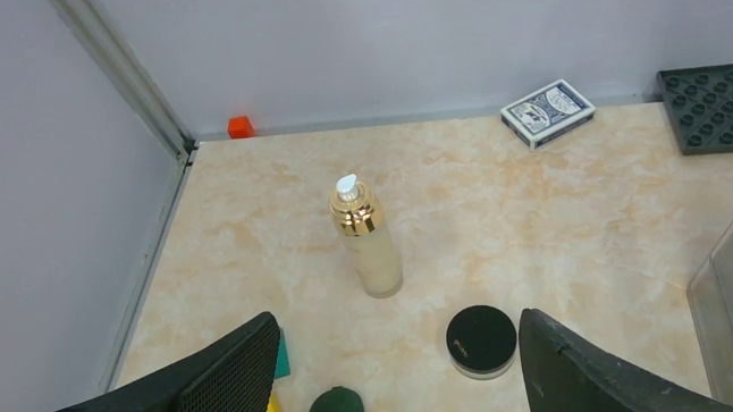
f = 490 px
Operator: If the picture were mirrored horizontally, on which side of the gold-capped bottle located at (355,207) would the black round compact show up, right or left?
[a] left [b] right
Robot: [a]
Operator: Which side of the gold-capped bottle located at (355,207), right or left in the camera view, faces away from the black round compact?
[a] right [b] left
Robot: [b]
